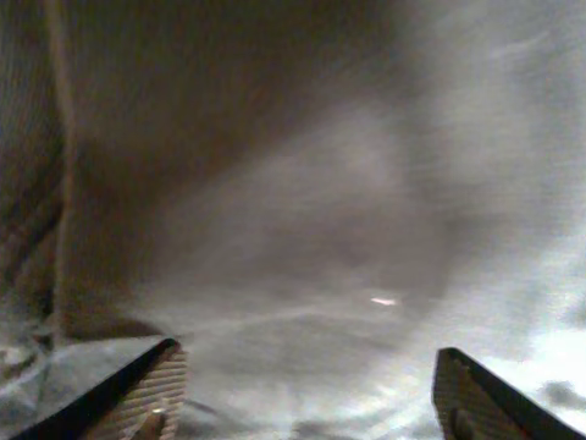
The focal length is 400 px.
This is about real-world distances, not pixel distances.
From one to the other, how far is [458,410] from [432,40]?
7.5 cm

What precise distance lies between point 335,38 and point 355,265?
0.06 m

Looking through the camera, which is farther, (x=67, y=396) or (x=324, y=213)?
(x=67, y=396)

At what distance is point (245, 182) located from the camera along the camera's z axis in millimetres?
90

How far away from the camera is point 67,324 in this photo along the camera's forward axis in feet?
0.35

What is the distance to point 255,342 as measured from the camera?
119 mm

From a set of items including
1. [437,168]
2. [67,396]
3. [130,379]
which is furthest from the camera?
[67,396]

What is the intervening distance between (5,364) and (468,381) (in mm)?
119

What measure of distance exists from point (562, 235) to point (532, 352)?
0.173ft

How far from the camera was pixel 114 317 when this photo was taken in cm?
10.8

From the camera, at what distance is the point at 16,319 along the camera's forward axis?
0.10 m

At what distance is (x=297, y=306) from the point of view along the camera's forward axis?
11.3cm

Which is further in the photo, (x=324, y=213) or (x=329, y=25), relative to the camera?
(x=324, y=213)

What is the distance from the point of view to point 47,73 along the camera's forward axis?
74 mm

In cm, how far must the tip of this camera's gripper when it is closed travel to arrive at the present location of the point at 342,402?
5.8

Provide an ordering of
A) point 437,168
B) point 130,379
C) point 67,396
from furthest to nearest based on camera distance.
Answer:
1. point 67,396
2. point 437,168
3. point 130,379

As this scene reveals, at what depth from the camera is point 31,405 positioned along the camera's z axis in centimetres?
12.2

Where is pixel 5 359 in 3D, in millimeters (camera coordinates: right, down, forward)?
(-79, 38, 111)

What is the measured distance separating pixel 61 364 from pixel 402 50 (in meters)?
0.12

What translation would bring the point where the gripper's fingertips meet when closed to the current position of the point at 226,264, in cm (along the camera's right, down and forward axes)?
(-2.1, -2.3, 0.7)

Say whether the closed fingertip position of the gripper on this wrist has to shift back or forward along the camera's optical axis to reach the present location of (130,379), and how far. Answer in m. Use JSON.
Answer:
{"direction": "back", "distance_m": 0.022}

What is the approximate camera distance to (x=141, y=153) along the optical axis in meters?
0.08

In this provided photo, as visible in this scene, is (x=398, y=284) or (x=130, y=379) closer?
(x=130, y=379)

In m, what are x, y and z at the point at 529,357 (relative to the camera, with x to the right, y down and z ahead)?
(0.086, 0.050, 0.139)

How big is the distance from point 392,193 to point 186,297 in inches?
2.37

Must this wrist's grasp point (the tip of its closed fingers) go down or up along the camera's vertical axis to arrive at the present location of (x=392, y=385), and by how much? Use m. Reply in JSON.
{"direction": "down", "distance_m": 0.025}

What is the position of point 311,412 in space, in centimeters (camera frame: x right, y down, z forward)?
(0.7, 7.0, 14.3)
